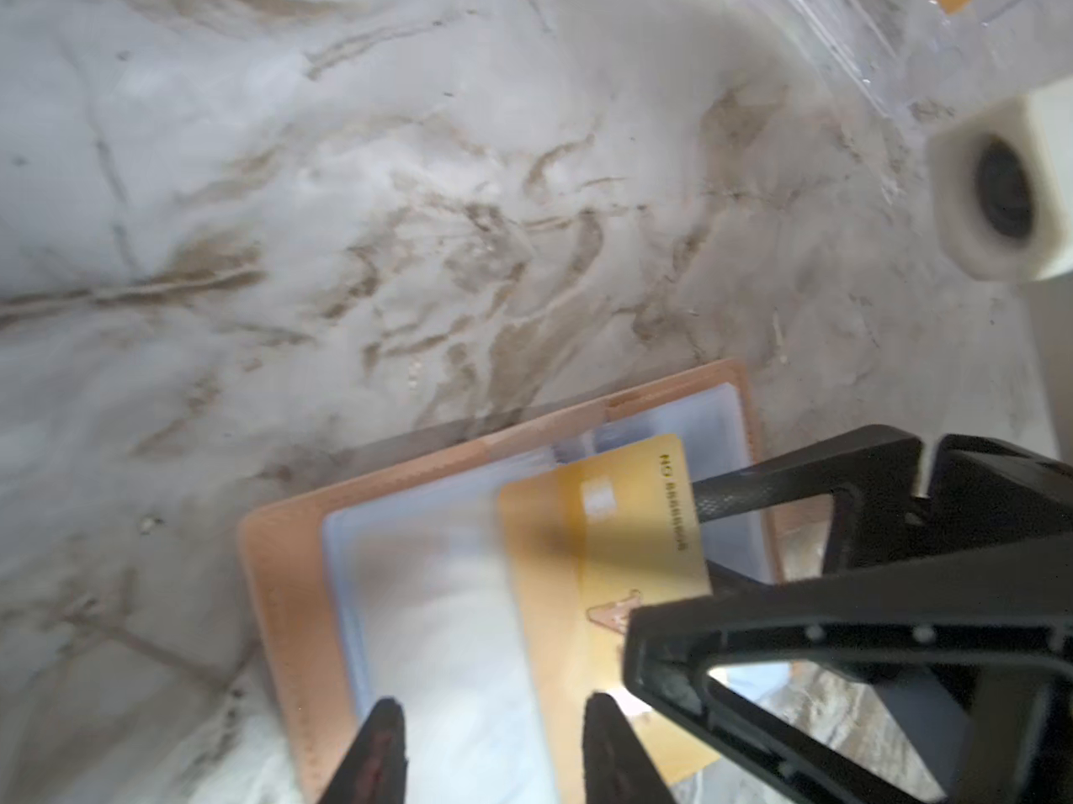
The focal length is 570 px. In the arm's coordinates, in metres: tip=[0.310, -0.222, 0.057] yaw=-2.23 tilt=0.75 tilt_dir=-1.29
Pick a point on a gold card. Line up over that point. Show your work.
Gold card: at (602, 526)
Where the gripper would land: (402, 671)
Gap right in the image ≈ 0.049 m
Gap up in the image ≈ 0.029 m
Image right, in the arm's axes = (cos(yaw), sin(yaw)) = (cos(-2.23), sin(-2.23)) = (-0.612, -0.790)
Image up, in the arm's axes = (-sin(yaw), cos(yaw)) = (0.790, -0.612)
Move = gap right · image right + gap up · image up = 0.049 · (-0.612, -0.790) + 0.029 · (0.790, -0.612) = (-0.007, -0.056) m
New position = tip + move = (0.310, -0.222) + (-0.007, -0.056) = (0.303, -0.278) m
Distance to move = √((-0.007)² + (-0.056)²) = 0.056 m
Already lined up (within 0.02 m)? 0.056 ≥ 0.02, so no
